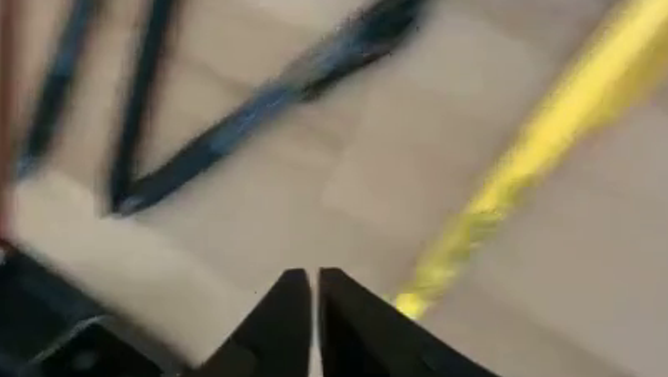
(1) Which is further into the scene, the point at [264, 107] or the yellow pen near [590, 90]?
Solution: point at [264, 107]
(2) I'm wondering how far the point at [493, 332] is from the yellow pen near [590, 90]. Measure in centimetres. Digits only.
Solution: 7.5
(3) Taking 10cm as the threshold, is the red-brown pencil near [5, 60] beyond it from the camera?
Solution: yes
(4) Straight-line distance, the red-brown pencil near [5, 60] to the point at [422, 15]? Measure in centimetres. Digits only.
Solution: 15.5
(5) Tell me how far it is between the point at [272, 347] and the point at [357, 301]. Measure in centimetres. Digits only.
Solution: 2.1
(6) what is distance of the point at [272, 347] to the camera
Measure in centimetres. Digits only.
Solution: 7.0
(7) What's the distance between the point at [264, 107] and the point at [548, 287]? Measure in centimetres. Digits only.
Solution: 9.9
